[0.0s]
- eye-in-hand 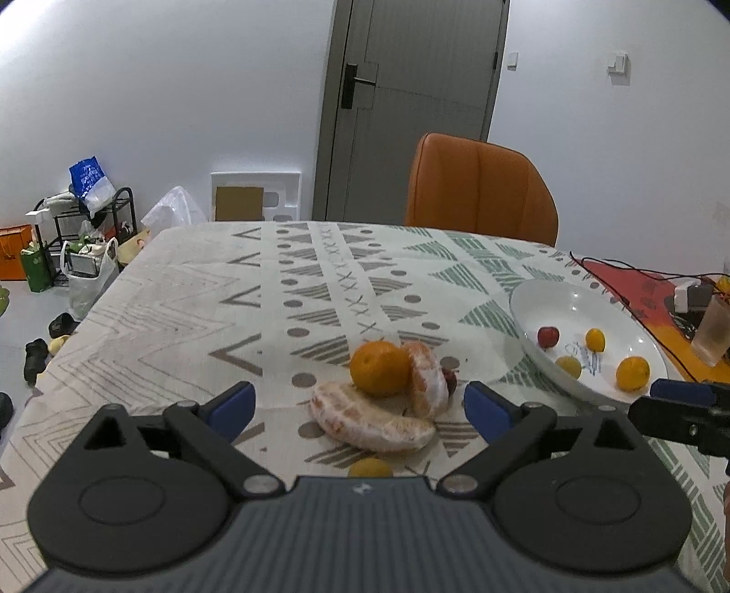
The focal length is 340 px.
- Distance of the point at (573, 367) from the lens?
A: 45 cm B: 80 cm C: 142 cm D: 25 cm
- D
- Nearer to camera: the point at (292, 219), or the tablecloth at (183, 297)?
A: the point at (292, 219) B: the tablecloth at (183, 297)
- B
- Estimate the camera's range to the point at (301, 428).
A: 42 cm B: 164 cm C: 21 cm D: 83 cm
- C
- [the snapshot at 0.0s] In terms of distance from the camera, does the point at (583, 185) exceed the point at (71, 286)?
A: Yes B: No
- B
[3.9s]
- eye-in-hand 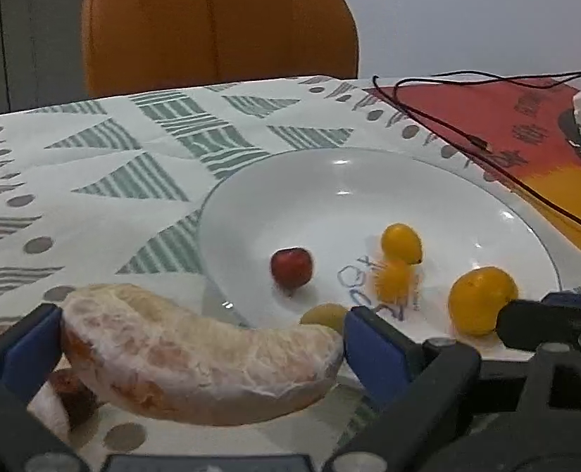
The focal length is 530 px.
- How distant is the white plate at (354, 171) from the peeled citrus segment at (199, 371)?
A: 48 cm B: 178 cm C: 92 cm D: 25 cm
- D
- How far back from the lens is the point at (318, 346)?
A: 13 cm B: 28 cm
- A
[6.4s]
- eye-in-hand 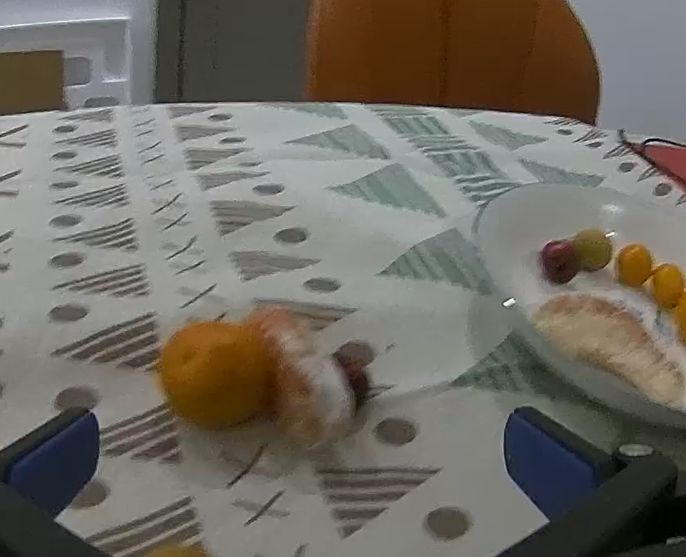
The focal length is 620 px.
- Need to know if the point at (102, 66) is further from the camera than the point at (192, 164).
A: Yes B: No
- A
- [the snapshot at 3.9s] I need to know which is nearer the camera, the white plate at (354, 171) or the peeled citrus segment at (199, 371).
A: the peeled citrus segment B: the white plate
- A
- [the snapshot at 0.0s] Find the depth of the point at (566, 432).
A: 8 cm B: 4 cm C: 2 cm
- A
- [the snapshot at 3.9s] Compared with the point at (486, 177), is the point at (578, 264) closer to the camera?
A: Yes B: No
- A
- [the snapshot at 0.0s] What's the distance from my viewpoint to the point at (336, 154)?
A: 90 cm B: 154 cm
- B
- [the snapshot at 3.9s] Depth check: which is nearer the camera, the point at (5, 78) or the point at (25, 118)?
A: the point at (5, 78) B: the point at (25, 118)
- B
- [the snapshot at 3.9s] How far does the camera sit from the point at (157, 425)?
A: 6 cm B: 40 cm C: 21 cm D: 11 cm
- C
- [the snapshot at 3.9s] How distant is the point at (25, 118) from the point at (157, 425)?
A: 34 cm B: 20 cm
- A
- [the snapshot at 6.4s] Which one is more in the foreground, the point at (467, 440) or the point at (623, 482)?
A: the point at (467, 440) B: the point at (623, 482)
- B
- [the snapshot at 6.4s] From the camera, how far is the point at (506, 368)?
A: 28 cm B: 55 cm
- A
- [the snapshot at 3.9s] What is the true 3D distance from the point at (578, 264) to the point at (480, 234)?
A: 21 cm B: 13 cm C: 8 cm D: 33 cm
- C
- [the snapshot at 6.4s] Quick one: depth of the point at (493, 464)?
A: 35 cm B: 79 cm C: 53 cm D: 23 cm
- D
